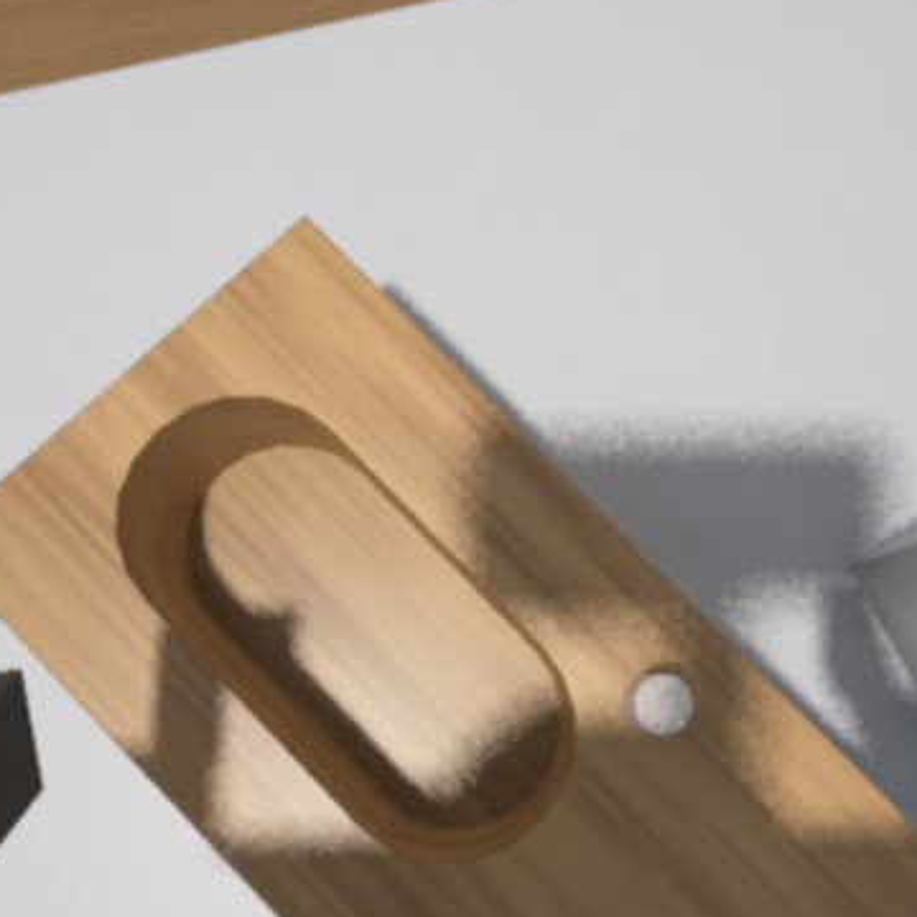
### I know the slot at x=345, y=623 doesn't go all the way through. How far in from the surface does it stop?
4.4 cm

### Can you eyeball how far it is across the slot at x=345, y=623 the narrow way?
4.3 cm

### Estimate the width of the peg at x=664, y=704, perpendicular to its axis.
0.9 cm

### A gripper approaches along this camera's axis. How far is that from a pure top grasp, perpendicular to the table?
11°

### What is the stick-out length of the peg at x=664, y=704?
1.8 cm

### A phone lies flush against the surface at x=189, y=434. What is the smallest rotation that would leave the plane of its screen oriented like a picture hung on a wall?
0°

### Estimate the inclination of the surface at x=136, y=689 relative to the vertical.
90°

